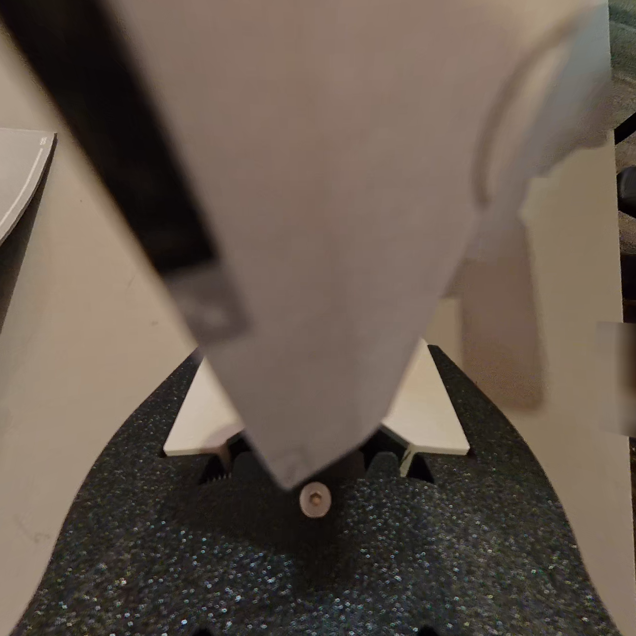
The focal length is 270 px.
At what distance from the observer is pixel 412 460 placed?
63 mm

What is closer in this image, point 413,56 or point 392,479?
point 413,56

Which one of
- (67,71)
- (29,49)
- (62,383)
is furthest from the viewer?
(62,383)

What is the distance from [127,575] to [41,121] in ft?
0.814

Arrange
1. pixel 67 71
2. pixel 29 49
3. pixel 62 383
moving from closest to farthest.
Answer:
1. pixel 67 71
2. pixel 29 49
3. pixel 62 383

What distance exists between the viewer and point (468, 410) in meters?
0.071

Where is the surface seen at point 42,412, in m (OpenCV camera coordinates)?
(-0.130, 0.045, 0.126)

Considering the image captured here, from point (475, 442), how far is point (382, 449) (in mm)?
22

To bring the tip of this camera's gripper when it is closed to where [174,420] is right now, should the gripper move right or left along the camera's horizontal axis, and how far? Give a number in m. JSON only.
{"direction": "left", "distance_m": 0.036}

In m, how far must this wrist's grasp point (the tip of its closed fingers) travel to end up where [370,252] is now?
0.102

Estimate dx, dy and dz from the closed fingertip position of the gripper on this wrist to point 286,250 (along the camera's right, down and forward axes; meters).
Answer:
(-0.004, 0.000, -0.107)

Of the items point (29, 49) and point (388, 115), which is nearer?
point (388, 115)

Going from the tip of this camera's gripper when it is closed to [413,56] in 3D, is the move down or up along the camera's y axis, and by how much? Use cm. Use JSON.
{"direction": "up", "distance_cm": 1.7}

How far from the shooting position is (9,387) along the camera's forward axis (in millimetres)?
127

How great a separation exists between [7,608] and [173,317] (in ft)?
0.429

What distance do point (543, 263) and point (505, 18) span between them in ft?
0.731

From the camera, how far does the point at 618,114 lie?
1457mm

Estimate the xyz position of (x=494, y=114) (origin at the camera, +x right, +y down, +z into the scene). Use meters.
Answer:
(0.131, -0.151, 0.198)

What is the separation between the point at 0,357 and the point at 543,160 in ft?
1.175

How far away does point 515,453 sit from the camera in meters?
0.061

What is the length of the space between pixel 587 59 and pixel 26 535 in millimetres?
500

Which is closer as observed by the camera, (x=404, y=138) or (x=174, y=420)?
(x=404, y=138)

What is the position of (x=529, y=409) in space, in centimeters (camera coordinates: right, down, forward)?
(11.9, 5.2, 15.0)

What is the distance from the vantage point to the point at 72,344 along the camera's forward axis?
0.442 ft

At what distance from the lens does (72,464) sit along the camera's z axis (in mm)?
122

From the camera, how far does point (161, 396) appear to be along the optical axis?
7.5cm

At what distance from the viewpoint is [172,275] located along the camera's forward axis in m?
0.035
